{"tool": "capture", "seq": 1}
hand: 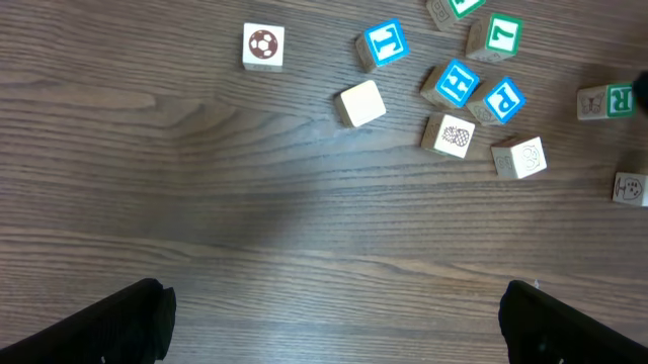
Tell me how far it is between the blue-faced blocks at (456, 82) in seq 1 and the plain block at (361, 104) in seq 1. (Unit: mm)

84 millimetres

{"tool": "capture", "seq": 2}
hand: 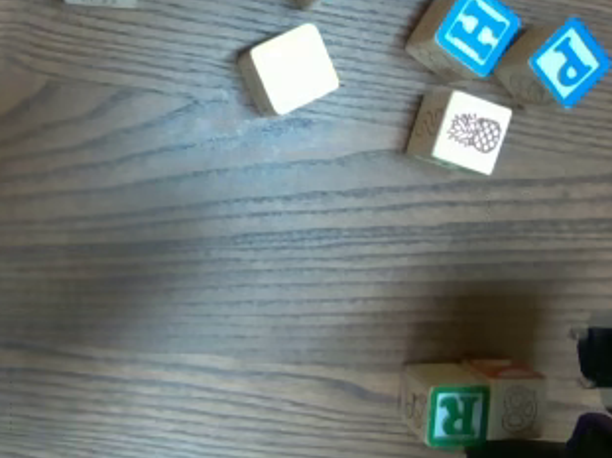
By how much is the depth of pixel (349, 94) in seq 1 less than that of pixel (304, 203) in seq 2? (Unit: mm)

45 millimetres

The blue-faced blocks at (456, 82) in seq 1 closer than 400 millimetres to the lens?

Yes

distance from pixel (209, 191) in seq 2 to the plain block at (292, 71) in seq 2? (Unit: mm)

68 millimetres

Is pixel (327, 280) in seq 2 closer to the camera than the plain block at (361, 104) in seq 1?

No

